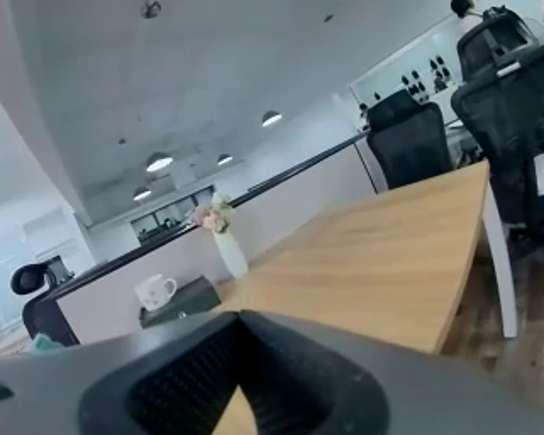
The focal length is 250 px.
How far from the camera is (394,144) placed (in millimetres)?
1505

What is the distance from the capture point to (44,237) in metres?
3.78

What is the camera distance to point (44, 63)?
6.613ft

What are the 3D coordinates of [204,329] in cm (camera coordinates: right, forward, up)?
(-2.4, 9.0, -4.2)

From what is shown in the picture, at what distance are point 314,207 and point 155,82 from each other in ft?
12.60

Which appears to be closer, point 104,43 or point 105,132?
point 104,43

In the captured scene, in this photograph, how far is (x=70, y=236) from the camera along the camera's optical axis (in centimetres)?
410.0

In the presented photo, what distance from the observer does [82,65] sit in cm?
242.2

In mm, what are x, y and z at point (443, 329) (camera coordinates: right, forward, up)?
(232, 311, -155)

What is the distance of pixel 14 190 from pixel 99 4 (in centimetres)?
397.6

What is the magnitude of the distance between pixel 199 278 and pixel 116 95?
402.7 cm

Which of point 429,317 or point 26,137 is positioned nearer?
point 429,317

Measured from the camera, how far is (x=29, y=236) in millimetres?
3595

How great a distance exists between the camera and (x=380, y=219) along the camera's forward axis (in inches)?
32.36

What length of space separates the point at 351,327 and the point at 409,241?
28.5 centimetres

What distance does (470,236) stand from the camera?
0.46 m

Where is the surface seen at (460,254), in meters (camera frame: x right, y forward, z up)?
(0.346, 0.427, -0.076)

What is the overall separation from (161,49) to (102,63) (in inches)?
35.08

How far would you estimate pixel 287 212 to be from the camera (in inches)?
47.99

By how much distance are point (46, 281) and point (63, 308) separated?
2.250 feet

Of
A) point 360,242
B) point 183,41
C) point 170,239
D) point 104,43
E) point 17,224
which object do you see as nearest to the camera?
point 360,242

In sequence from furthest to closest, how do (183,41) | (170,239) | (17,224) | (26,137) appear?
(17,224) > (183,41) > (26,137) > (170,239)

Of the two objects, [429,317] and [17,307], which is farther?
[17,307]
